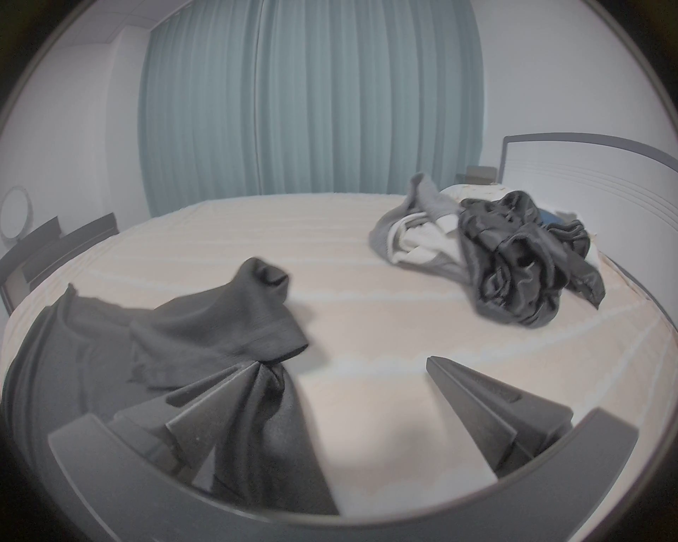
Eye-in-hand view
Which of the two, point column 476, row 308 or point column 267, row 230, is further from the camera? point column 267, row 230
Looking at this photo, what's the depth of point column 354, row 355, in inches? 4.7 inches
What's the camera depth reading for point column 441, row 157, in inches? 44.4 inches
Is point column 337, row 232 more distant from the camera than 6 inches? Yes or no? yes
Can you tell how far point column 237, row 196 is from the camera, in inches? 54.4 inches
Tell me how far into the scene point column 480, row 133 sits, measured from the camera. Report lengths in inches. 36.9 inches
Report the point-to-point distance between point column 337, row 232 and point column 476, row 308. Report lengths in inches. 10.6 inches
